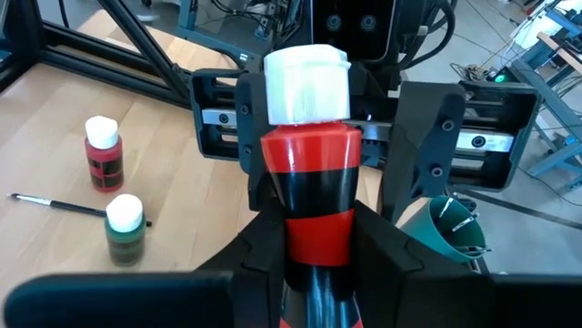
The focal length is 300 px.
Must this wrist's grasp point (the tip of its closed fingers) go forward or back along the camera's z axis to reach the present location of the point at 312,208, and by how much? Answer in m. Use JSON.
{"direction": "back", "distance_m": 0.022}

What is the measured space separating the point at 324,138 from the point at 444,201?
14.56 inches

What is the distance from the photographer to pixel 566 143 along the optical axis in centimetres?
271.2

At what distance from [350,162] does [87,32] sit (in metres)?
0.591

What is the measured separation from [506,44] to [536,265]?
137.63 inches

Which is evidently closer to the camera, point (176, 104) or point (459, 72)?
point (176, 104)

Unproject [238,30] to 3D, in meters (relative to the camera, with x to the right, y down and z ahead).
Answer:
(-0.327, -0.846, 1.894)

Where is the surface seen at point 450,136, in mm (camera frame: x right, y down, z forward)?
(79, -13, 143)

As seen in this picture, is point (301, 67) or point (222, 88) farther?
point (222, 88)

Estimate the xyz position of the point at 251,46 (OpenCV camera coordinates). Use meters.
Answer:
(-0.237, -0.717, 1.836)

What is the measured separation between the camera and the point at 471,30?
4.446 m

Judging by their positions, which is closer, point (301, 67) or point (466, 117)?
point (301, 67)

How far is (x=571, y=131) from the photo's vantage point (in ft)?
8.496

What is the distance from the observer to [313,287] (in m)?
0.089

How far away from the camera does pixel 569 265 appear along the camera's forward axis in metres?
2.102

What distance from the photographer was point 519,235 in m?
2.112

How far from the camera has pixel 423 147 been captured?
0.148 metres

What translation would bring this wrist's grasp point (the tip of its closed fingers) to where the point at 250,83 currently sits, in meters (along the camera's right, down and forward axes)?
(-0.031, -0.060, 0.046)

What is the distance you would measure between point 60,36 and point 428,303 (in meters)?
0.587

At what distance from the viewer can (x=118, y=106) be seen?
435mm

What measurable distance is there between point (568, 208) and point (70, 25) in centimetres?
368.5

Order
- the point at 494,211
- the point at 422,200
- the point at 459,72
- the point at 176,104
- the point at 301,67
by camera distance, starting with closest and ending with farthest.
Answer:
1. the point at 301,67
2. the point at 176,104
3. the point at 422,200
4. the point at 494,211
5. the point at 459,72

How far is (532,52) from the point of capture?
317.9 cm

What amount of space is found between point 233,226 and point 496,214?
241.3cm

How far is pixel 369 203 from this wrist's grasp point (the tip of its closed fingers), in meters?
0.422

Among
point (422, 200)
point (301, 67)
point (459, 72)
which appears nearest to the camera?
point (301, 67)

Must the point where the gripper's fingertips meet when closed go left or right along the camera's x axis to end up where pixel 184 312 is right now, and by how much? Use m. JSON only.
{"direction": "left", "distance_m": 0.023}
